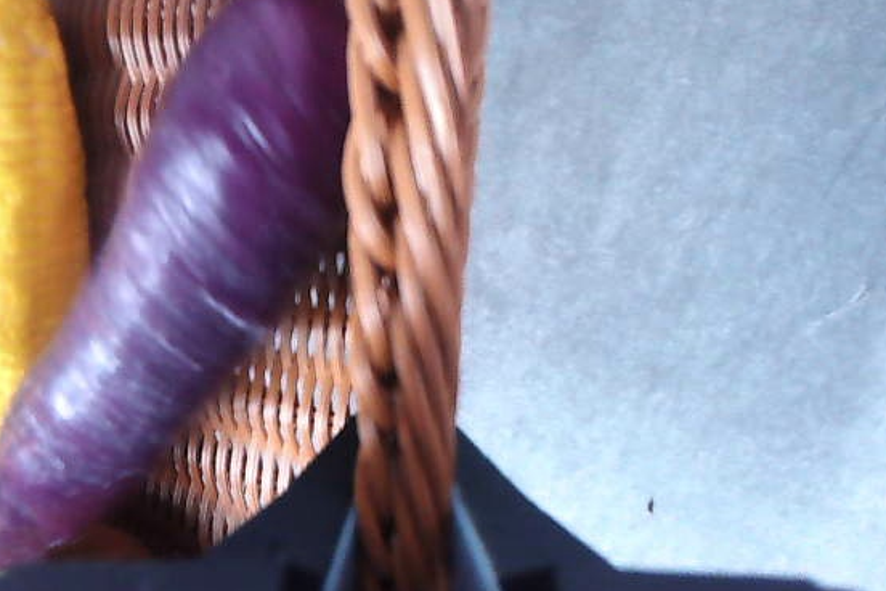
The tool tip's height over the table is sixteen centimetres.
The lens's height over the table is twenty-eight centimetres.
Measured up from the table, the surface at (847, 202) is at zero centimetres.
